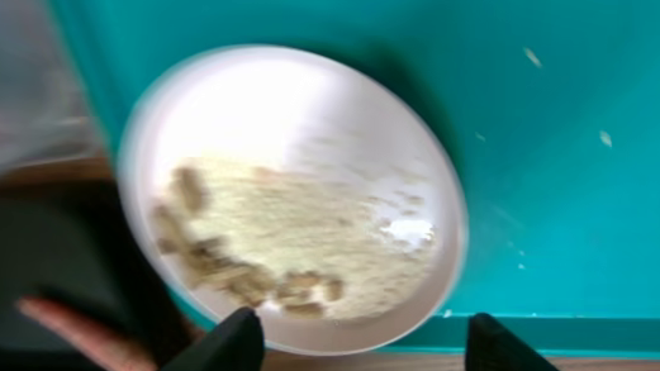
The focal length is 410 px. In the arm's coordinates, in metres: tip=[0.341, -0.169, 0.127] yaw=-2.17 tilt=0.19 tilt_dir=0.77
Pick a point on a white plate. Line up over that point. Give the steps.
White plate: pixel (269, 104)
Going straight down, the gripper lands at: (406, 157)
Error right in the image ≈ -0.069 m
Error up in the image ≈ 0.023 m
Image right, in the arm's axes = (cos(yaw), sin(yaw)) = (cos(-2.17), sin(-2.17)) = (-0.564, -0.826)
Image up, in the arm's axes = (-sin(yaw), cos(yaw)) = (0.826, -0.564)
Move = error right × image right + error up × image up = -0.069 × (-0.564, -0.826) + 0.023 × (0.826, -0.564) = (0.058, 0.044) m
Goal = tip + move = (0.341, -0.169) + (0.058, 0.044) = (0.399, -0.125) m
Length of the move = √(0.058² + 0.044²) = 0.073 m
Lined up to begin with (within 0.02 m)? 0.073 ≥ 0.02, so no
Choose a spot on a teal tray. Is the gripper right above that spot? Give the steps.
Teal tray: pixel (618, 270)
Going straight down, the gripper lands at: (406, 157)
Error right in the image ≈ 0.114 m
Error up in the image ≈ -0.059 m
Image right, in the arm's axes = (cos(yaw), sin(yaw)) = (cos(-2.17), sin(-2.17)) = (-0.564, -0.826)
Image up, in the arm's axes = (-sin(yaw), cos(yaw)) = (0.826, -0.564)
Move = error right × image right + error up × image up = 0.114 × (-0.564, -0.826) + (-0.059) × (0.826, -0.564) = (-0.113, -0.061) m
Goal = tip + move = (0.341, -0.169) + (-0.113, -0.061) = (0.228, -0.230) m
Length of the move = √((-0.113)² + (-0.061)²) = 0.128 m
Lined up (within 0.02 m)? 0.128 ≥ 0.02, so no
